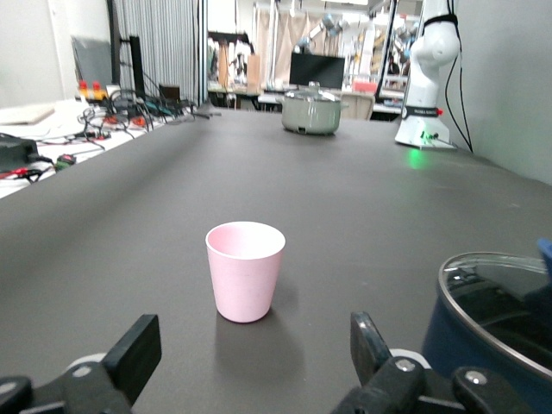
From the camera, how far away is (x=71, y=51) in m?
2.393

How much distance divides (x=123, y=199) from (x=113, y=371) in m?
0.535

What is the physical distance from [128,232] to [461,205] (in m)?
0.635

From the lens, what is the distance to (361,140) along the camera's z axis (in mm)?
1326

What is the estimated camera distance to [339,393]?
26.2 centimetres

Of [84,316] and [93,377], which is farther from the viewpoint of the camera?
[84,316]

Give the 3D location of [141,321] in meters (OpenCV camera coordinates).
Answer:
(-0.059, 0.048, 0.143)

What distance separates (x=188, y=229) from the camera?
0.506 meters

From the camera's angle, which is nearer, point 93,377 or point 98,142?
point 93,377

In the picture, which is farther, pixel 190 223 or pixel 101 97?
pixel 101 97

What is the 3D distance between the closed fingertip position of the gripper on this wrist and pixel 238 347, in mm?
152

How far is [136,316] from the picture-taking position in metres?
0.327

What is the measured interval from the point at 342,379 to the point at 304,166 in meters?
0.674

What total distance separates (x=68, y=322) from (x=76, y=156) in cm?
65.5

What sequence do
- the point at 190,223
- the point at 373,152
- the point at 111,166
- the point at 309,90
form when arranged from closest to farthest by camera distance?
the point at 190,223, the point at 111,166, the point at 373,152, the point at 309,90

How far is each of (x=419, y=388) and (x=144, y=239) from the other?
439mm

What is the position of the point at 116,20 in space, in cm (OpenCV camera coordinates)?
(-58.7, -68.7, 119.4)

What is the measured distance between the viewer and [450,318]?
0.254 m

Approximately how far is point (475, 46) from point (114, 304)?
1.453 meters

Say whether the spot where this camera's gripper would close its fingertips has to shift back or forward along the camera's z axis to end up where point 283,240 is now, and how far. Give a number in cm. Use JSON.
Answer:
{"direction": "forward", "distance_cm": 16.2}

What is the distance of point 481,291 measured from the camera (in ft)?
0.875

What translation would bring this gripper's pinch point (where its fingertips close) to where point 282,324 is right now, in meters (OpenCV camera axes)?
(0.014, 0.051, 0.167)

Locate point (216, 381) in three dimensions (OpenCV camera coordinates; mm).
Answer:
(-50, 136, 265)

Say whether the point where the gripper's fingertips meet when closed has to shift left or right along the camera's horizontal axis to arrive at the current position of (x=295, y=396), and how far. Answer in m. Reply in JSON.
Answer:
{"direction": "right", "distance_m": 0.023}

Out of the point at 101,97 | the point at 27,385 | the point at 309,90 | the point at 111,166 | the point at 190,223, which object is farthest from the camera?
the point at 101,97

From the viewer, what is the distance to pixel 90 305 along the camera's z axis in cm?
33.5

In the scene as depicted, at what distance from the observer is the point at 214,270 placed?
31.2cm
